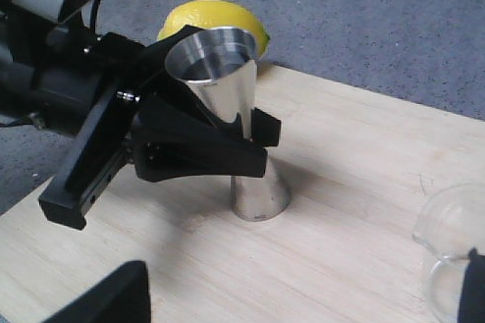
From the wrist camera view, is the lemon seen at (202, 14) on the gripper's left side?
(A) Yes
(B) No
(A) Yes
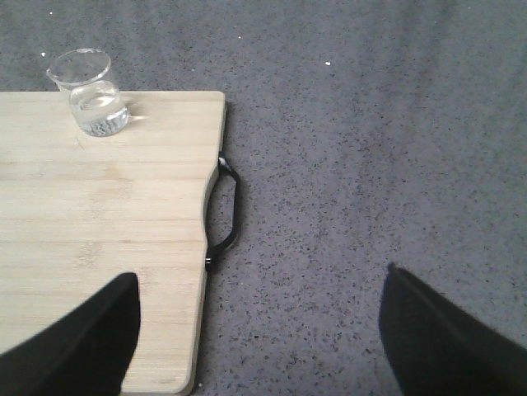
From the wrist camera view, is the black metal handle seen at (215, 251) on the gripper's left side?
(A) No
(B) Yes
(B) Yes
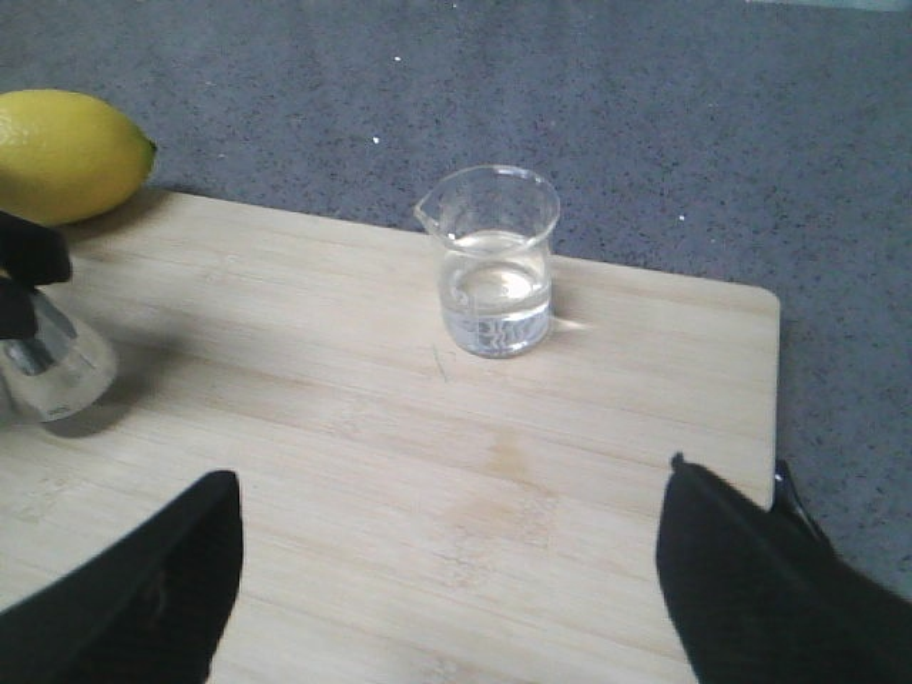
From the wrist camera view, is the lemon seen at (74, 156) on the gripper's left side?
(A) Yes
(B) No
(A) Yes
